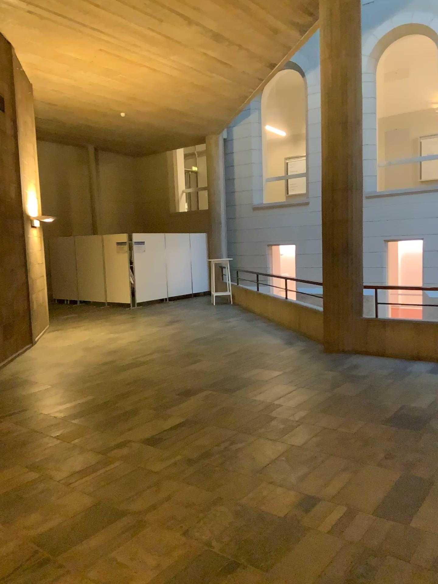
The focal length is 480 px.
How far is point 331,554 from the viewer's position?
2.39m

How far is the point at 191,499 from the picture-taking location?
9.60 feet

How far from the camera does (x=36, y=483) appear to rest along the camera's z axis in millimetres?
3189

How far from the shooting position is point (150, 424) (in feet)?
13.7

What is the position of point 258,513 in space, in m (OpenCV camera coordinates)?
(0.23, 1.30, 2.76)

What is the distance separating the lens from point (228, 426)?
161 inches

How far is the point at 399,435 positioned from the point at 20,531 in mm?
2735

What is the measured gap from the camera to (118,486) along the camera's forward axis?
3.12 meters

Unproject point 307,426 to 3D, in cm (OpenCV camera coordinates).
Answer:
(75, 117, 402)

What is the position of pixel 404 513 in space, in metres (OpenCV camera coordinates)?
(1.04, 1.27, 2.71)

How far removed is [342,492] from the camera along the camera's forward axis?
295 cm

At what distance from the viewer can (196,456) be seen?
353cm

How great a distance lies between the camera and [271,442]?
373cm

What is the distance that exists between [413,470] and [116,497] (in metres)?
1.93
